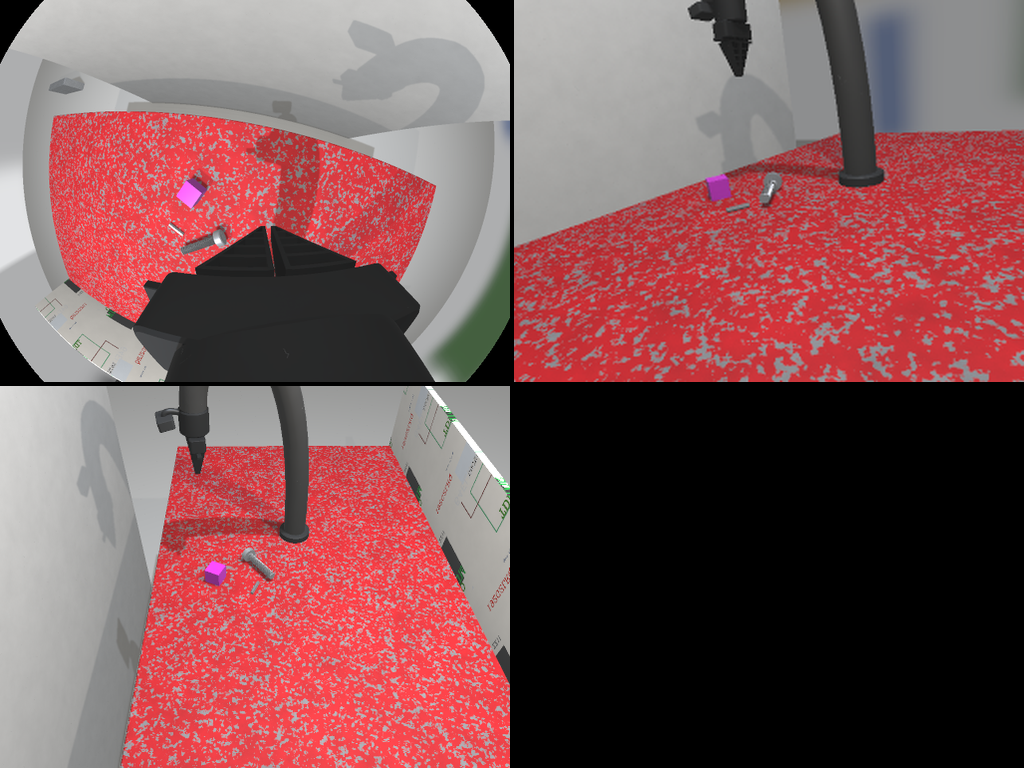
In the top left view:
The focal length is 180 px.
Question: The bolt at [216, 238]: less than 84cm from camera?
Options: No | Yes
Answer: Yes

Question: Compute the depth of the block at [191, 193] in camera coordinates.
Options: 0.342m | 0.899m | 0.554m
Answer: 0.342m

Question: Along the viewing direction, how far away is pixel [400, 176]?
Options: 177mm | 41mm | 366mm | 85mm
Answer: 366mm

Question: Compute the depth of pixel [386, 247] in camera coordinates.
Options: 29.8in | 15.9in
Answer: 15.9in

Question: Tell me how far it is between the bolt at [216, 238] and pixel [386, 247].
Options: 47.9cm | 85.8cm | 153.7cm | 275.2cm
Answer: 47.9cm

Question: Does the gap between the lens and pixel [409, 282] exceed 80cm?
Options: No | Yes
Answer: Yes

